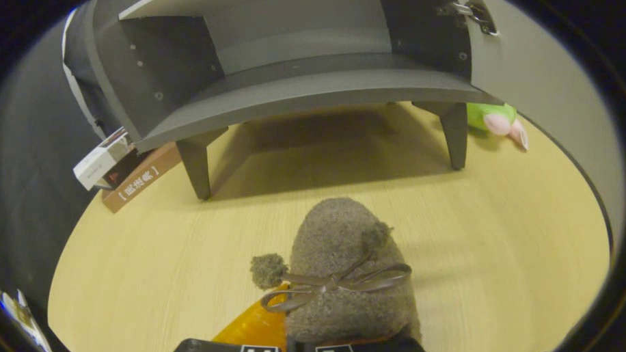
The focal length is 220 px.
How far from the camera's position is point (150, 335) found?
0.109 m

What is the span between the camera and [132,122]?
0.512ft

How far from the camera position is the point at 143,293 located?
154 millimetres

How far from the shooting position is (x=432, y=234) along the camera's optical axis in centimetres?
17.4

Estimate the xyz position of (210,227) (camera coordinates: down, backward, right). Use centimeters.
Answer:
(6.5, -22.8, -11.6)

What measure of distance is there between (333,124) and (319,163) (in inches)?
5.18

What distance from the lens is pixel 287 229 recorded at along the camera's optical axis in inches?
8.22

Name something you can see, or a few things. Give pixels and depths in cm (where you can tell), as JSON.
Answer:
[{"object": "shoe", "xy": [347, 272]}, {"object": "cabinet", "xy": [290, 81], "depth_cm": 20.6}, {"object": "desk", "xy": [159, 272], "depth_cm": 17.9}, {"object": "toy", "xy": [497, 119]}]

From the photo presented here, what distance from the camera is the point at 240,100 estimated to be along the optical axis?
0.182 meters

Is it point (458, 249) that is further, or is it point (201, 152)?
point (201, 152)

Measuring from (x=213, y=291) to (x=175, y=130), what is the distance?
169mm

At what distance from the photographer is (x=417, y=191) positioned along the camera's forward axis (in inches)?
8.84

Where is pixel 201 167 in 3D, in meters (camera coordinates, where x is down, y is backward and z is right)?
(-0.015, -0.250, -0.134)

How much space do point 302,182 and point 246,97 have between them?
0.436 feet

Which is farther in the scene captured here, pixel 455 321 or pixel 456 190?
pixel 456 190

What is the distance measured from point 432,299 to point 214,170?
0.342 metres

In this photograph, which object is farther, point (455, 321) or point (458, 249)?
point (458, 249)

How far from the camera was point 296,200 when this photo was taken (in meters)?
0.244
